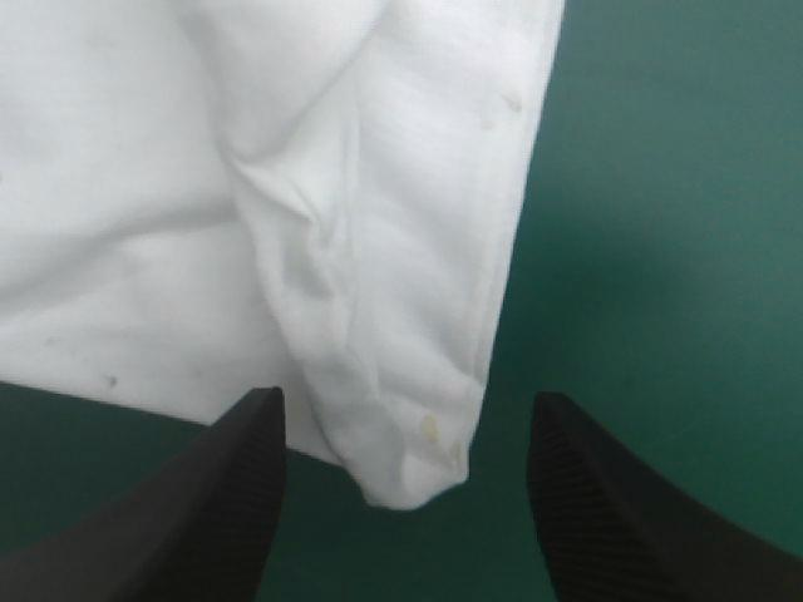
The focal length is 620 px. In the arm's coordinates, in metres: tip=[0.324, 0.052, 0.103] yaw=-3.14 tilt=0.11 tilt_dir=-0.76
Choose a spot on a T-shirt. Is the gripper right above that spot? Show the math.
T-shirt: pixel (402, 453)
Spot straight below the gripper: (412, 391)
Gap right in the picture ~ -0.001 m
Gap up in the picture ~ -0.013 m
Picture right, in the arm's axes = (cos(yaw), sin(yaw)) = (cos(-3.14), sin(-3.14)) = (-1.000, -0.002)
Picture up, in the arm's axes = (-sin(yaw), cos(yaw)) = (0.002, -1.000)
Move = gap right * picture right + gap up * picture up = -0.001 * (-1.000, -0.002) + (-0.013) * (0.002, -1.000) = (0.001, 0.013) m
Goal = tip + move = (0.324, 0.052) + (0.001, 0.013) = (0.325, 0.065) m
Distance to move = sqrt(0.001**2 + 0.013**2) = 0.013 m
Lined up (within 0.02 m)? 0.013 < 0.02, so yes
